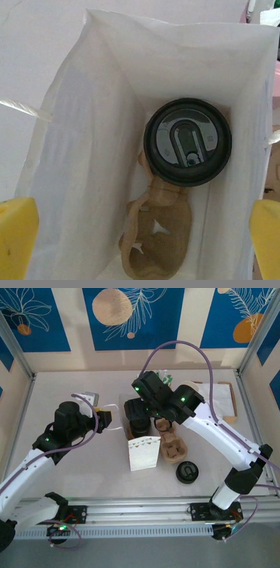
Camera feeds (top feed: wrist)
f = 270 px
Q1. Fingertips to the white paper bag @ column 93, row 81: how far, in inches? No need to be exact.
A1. 5

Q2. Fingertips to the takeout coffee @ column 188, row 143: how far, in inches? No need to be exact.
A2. 7

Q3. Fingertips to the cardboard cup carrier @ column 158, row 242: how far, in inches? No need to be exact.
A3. 12

